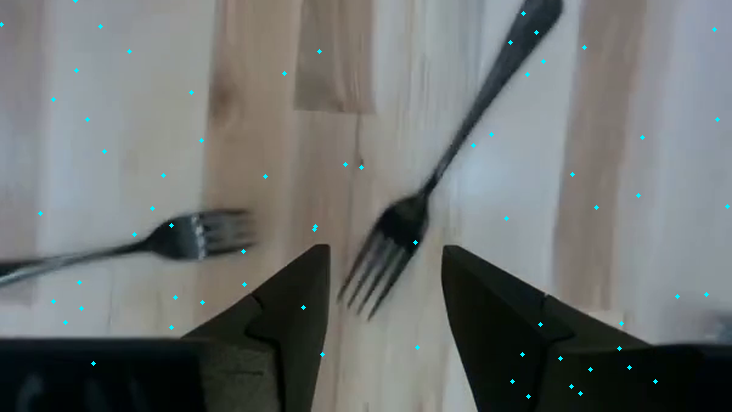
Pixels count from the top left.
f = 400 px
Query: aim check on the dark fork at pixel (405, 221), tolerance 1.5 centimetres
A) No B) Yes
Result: A)
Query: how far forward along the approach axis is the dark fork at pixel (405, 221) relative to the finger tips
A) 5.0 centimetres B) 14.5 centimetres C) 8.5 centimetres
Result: C)
